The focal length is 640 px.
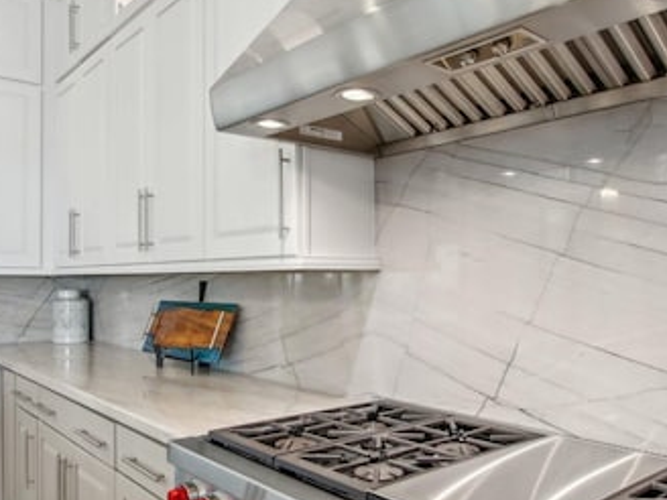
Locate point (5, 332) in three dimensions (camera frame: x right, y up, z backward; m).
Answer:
(-1.81, -0.46, -3.55)

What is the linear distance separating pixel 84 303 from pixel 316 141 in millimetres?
2346

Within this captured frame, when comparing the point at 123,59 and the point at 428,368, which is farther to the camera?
the point at 123,59

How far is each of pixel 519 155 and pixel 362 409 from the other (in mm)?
717

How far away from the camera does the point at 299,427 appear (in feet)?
4.66

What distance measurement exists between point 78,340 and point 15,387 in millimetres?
690

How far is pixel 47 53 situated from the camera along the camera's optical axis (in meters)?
3.38

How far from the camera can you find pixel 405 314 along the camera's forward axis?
5.62 feet

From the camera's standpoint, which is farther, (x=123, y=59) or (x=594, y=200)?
(x=123, y=59)

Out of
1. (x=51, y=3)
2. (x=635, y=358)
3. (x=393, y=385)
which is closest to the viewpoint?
(x=635, y=358)

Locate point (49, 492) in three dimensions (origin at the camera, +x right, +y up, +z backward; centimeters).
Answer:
(-102, -88, -229)

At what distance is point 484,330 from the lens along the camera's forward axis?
1502mm

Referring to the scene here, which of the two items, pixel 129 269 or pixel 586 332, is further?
pixel 129 269

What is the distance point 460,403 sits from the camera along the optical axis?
1.55 m

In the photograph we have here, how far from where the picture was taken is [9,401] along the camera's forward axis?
285cm

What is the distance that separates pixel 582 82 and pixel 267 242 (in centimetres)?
85

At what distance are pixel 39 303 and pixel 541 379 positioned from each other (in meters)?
3.13

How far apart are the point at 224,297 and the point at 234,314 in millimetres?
195

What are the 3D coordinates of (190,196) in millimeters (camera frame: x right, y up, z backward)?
(-456, 169, -2057)

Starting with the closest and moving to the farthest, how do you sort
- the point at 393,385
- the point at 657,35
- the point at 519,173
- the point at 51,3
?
the point at 657,35, the point at 519,173, the point at 393,385, the point at 51,3

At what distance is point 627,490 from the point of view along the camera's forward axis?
3.12ft

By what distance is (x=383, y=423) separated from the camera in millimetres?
1458

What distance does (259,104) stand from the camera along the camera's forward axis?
1.33 m
